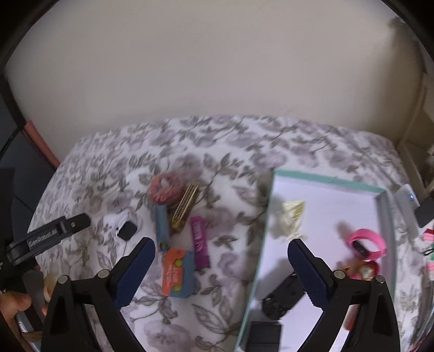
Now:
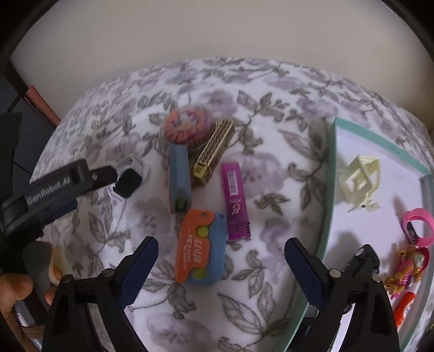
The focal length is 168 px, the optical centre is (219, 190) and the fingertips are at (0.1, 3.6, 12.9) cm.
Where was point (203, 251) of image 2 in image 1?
[179, 274]
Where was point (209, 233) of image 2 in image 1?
[182, 263]
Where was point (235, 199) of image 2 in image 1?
[199, 241]
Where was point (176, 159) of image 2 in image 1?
[159, 215]
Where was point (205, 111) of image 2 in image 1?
[178, 177]
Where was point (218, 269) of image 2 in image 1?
[190, 286]
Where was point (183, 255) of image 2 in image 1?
[166, 278]
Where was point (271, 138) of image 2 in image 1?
[227, 193]
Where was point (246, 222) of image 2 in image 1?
[207, 256]
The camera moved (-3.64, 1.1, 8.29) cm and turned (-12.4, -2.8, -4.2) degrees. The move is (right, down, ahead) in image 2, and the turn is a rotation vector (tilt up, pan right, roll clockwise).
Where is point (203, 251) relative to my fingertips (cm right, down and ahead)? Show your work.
Match in image 1: (179, 274)
Lens distortion: too large to triangulate
Depth by eye ≈ 13.7 cm
Right of the camera ≈ -1.4 cm
Down from the camera ≈ 5.2 cm
From the fingertips = (right, down, depth) - fingertips = (-1.4, 5.2, 13.7) - (0.1, 3.6, 12.9) = (-1.5, 1.6, 0.8) cm
Between the fingers? maybe
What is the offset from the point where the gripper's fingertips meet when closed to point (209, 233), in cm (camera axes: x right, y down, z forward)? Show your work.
Match in image 1: (182, 263)
Lens distortion: too large to triangulate
Depth by eye ≈ 14.3 cm
Right of the camera = (x - centre x) × depth / focal length = (209 - 219) × 14.3 / 168 = -0.9 cm
Down from the camera = (y - centre y) × depth / focal length = (233 - 190) × 14.3 / 168 = 3.7 cm
From the fingertips = (right, down, depth) - fingertips = (-0.9, 3.7, 14.3) - (0.1, 3.6, 12.9) = (-1.0, 0.1, 1.4) cm
Between the fingers? maybe
